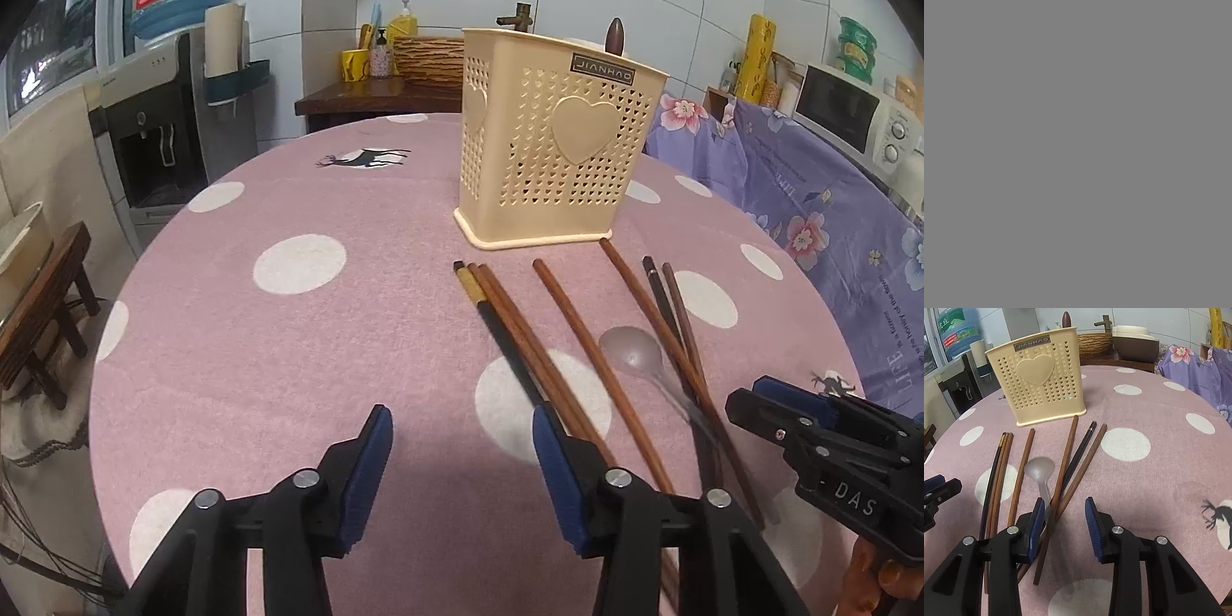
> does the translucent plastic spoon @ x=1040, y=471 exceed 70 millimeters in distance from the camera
Yep.
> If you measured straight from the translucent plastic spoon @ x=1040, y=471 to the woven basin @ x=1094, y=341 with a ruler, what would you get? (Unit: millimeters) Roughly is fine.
About 767 millimeters.
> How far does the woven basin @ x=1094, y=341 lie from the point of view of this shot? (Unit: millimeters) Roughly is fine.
About 595 millimeters.
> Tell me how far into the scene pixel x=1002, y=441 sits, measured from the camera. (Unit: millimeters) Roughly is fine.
About 235 millimeters.
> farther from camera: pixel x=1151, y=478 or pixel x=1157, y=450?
Pixel x=1157, y=450.
